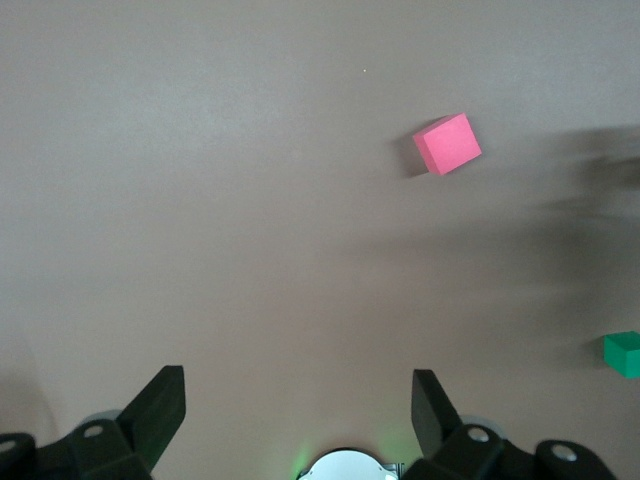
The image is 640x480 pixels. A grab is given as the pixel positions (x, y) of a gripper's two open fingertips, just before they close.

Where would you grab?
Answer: [[436, 114], [457, 171]]

